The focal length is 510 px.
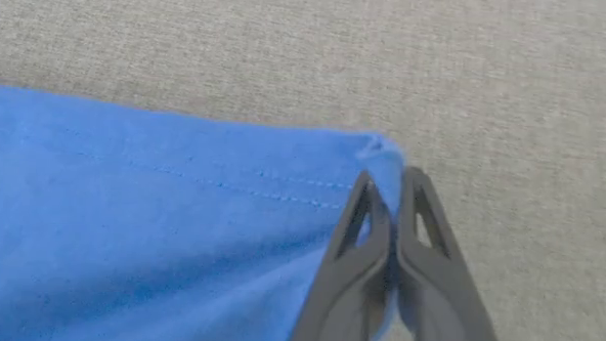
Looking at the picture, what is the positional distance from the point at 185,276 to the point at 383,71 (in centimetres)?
10.4

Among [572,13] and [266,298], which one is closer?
[266,298]

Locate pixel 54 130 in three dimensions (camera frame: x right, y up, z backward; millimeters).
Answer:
(-89, 15, -203)

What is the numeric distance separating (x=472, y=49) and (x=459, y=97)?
24mm

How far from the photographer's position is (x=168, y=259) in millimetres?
176

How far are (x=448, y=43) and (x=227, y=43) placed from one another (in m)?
0.09

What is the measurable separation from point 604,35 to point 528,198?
83 mm

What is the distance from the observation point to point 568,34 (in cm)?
19.4

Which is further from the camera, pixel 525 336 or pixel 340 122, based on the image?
pixel 340 122

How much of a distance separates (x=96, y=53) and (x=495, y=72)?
0.16m

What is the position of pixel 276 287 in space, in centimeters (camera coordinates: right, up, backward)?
(-0.8, -3.7, -16.5)

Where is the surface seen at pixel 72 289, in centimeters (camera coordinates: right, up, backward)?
(-7.2, -3.8, -17.6)

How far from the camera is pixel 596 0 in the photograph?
0.653ft

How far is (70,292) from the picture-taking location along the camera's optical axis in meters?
0.18

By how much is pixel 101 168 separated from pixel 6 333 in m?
0.06

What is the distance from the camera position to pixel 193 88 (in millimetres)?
204

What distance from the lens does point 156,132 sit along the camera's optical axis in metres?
0.20

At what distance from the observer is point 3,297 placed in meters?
0.18

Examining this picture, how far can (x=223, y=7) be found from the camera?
218 millimetres

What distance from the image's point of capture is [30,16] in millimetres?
226
